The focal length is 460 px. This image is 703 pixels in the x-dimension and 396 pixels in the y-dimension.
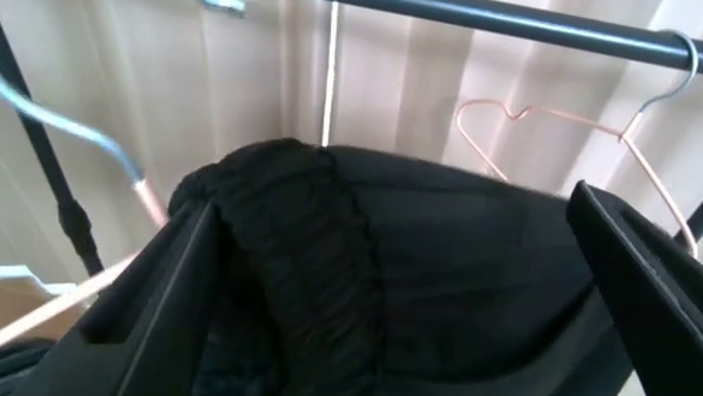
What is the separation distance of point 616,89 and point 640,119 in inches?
2.92

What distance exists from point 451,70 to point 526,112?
13.2 cm

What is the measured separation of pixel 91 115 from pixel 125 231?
32.1cm

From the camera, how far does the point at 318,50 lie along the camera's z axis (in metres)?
0.692

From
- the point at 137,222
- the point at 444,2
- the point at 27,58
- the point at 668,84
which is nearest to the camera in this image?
the point at 444,2

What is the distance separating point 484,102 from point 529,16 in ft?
0.819

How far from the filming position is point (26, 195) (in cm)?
109.8

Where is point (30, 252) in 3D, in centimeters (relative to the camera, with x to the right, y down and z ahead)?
(-89.9, 15.4, 128.8)

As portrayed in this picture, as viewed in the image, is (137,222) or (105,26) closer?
(105,26)

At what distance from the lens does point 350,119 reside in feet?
2.516

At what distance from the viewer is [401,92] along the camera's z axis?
2.418 feet

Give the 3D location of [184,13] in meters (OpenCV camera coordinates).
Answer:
(-0.253, -0.279, 0.710)

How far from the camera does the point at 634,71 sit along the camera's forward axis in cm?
61.5

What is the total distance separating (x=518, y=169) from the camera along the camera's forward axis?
2.530 feet

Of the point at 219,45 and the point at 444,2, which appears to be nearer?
the point at 444,2

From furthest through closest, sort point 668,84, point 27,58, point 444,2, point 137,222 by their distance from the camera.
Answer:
point 137,222
point 27,58
point 668,84
point 444,2

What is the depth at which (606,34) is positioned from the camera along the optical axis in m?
0.443

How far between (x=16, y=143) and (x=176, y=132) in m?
0.394

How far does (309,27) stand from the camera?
0.677 m

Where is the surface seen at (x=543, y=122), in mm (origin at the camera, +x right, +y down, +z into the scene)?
(301, -118, 705)

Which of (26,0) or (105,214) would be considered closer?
(26,0)

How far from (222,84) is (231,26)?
106 millimetres

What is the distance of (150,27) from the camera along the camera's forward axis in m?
0.738
